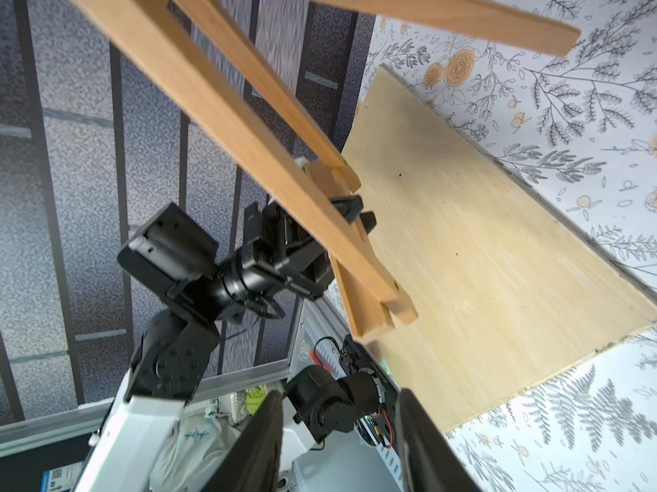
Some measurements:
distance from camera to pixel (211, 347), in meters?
0.277
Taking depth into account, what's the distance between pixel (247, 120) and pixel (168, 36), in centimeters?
3.2
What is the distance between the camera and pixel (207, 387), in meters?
0.680
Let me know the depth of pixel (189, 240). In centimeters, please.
26.1
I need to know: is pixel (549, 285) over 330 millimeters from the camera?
No
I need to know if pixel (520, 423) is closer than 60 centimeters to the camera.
Yes
